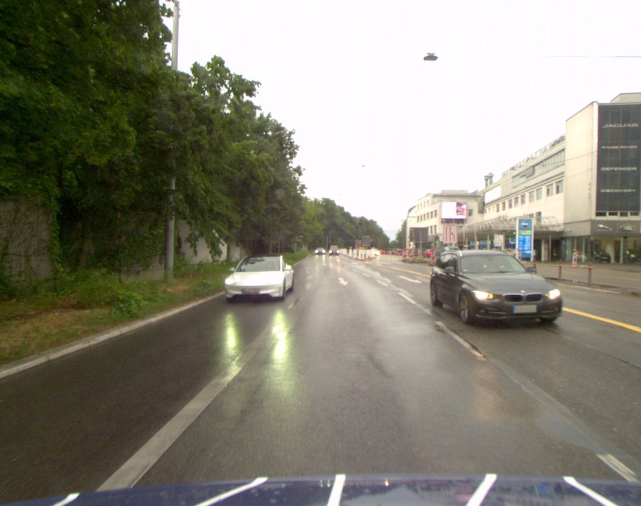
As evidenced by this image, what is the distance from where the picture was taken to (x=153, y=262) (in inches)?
722

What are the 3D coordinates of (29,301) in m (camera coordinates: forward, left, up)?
(11.76, 7.38, -1.24)

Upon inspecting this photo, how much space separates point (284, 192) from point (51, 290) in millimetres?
26883

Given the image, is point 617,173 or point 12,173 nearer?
point 12,173

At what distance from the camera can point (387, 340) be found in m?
8.04

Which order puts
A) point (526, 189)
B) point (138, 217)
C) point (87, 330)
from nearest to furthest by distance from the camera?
point (87, 330) → point (138, 217) → point (526, 189)

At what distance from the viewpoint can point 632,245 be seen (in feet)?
188

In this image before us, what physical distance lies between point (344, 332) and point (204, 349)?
267cm

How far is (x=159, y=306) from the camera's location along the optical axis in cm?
1227

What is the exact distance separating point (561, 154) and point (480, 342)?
64.0m

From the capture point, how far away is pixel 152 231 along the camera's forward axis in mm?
18231

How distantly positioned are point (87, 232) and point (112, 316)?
575cm

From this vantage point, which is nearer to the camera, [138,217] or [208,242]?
[138,217]

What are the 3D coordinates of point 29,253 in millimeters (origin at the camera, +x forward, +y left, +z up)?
(12122, 7610, -19)

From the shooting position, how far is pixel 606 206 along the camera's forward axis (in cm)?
5051

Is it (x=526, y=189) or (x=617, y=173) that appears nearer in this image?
(x=617, y=173)

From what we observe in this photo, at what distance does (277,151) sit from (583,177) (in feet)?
133

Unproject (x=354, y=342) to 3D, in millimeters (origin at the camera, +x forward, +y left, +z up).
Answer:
(7927, -632, -1603)

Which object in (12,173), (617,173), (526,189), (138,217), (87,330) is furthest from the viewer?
(526,189)

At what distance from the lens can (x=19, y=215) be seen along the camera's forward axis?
1198 centimetres

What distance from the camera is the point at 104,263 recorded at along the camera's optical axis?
16900mm

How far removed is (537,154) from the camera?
234ft

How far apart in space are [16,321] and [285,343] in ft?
18.8
